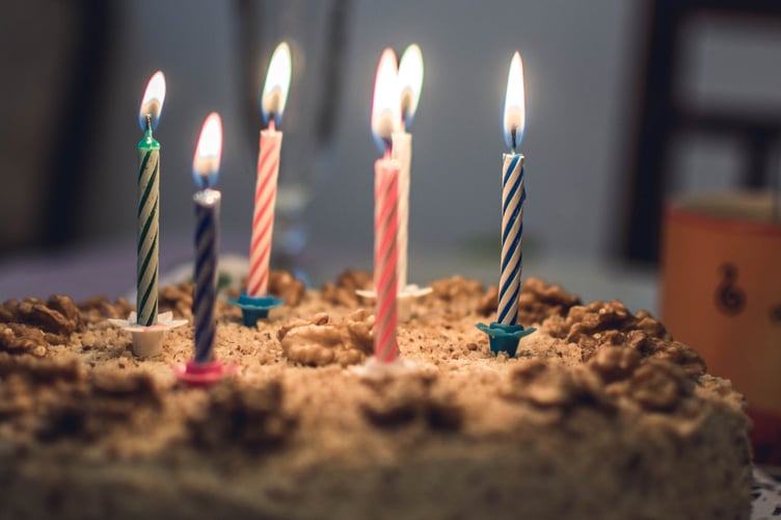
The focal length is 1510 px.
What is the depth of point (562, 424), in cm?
38.7
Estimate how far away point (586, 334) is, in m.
0.465
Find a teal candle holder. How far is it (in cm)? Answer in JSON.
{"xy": [505, 336], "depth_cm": 44.6}
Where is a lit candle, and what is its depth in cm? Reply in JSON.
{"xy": [384, 208], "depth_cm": 40.4}
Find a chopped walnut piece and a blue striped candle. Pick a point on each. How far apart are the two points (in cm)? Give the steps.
Chopped walnut piece: at (555, 386), depth ≈ 39.8 cm
Blue striped candle: at (511, 198), depth ≈ 43.6 cm
Difference in the image plane ≈ 5.2 cm
Depth difference = 43.6 - 39.8 = 3.8 cm
Total distance = √(difference in the image plane² + depth difference²) = √(5.2² + 3.8²) = 6.4 cm
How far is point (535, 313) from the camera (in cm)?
49.5
